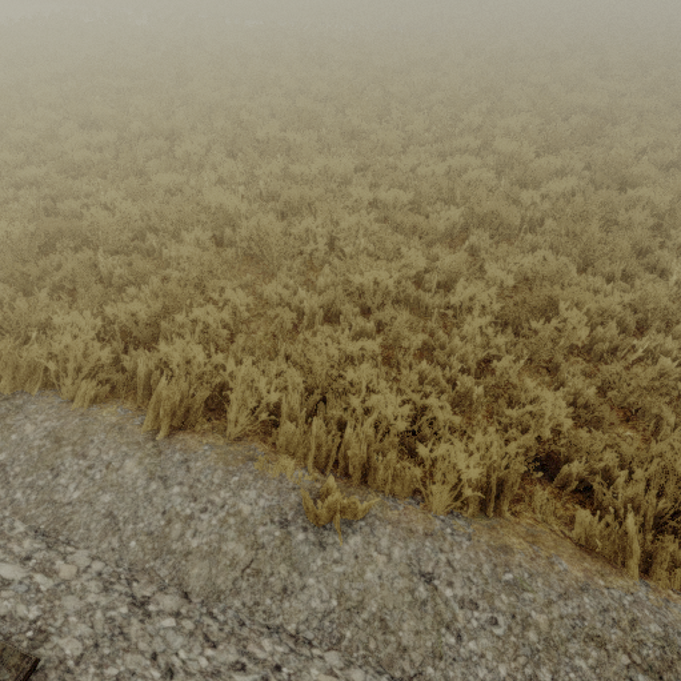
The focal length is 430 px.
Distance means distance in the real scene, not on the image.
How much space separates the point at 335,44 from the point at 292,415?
61.5 feet

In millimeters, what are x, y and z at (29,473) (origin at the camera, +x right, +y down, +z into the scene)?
(-2388, 1015, 3218)

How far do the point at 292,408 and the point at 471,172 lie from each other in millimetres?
6069

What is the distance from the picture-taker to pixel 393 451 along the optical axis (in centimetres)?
372

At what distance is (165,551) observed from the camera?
2.93m

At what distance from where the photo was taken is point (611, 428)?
4.60 meters

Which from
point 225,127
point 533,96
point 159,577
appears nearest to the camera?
point 159,577

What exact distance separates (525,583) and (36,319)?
5.16 meters

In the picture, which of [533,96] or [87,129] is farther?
[533,96]

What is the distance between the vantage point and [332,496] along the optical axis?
10.1 ft

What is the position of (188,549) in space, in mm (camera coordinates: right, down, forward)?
(-1035, 1401, 2942)

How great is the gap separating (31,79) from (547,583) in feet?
56.0

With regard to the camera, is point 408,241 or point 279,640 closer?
point 279,640

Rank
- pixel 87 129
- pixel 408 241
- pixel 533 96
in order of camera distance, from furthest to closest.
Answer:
1. pixel 533 96
2. pixel 87 129
3. pixel 408 241

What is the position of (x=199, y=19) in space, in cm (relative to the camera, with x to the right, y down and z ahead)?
(-786, -1784, 2185)

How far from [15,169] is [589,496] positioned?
1012 centimetres

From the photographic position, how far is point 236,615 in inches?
106

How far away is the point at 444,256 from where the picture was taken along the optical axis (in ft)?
20.0

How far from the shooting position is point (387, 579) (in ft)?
9.61

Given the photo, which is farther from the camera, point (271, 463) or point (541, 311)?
point (541, 311)

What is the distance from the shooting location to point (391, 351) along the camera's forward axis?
17.0 feet

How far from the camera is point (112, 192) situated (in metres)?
6.84

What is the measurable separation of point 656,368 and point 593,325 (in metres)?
1.11
